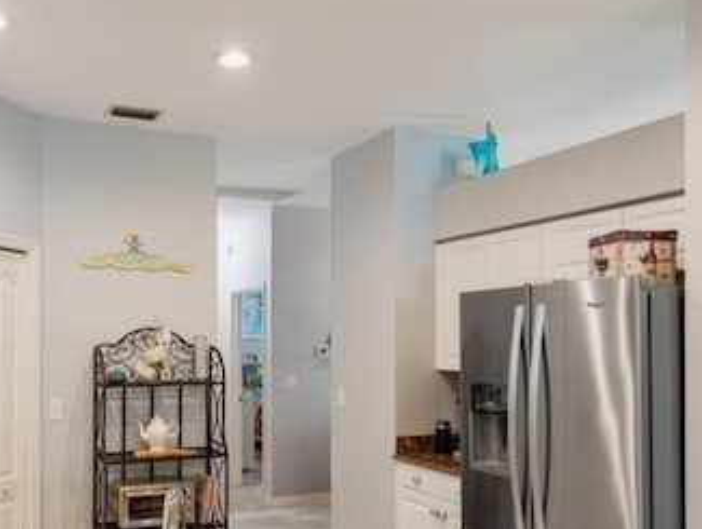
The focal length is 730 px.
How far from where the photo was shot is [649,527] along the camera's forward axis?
2547mm

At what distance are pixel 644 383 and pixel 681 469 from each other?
35cm

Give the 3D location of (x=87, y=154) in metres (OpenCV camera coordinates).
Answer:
(-1.48, -0.61, 3.98)

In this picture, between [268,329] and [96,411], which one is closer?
[96,411]

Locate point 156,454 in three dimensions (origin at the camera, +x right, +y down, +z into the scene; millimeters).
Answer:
(-1046, 1023, 3739)

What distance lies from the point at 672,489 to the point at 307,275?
4.66 m

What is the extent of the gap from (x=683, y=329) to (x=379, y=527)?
7.43ft

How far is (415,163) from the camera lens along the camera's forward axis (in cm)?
442

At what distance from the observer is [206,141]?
436cm

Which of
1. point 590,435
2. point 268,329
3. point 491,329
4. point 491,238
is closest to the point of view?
point 590,435

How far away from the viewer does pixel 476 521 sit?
318 cm

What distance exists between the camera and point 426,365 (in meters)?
4.33

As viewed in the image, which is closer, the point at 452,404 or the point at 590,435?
the point at 590,435

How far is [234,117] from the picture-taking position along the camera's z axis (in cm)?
405

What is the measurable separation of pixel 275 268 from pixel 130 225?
2.84m

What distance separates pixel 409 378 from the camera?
14.0ft

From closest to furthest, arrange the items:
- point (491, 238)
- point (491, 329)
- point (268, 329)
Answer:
point (491, 329)
point (491, 238)
point (268, 329)

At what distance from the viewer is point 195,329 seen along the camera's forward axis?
13.7 feet

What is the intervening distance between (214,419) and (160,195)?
1.36 metres

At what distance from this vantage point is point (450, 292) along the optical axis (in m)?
4.28

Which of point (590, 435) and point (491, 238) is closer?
point (590, 435)

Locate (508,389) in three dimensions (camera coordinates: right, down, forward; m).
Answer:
(0.62, 0.52, 3.04)

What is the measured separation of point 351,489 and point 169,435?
1.28m
